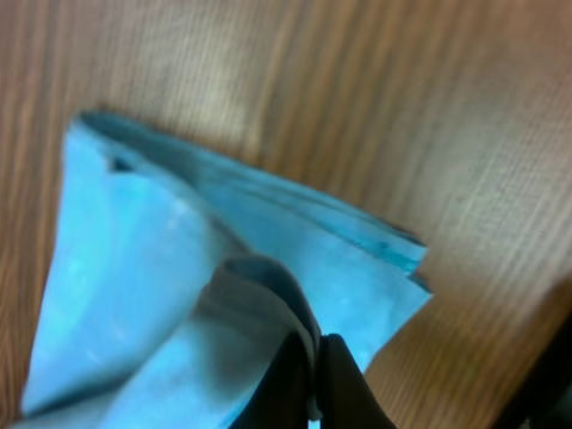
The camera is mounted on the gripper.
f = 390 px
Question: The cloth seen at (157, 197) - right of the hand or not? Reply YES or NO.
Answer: NO.

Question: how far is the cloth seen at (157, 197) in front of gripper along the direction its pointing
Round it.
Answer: 10 cm.

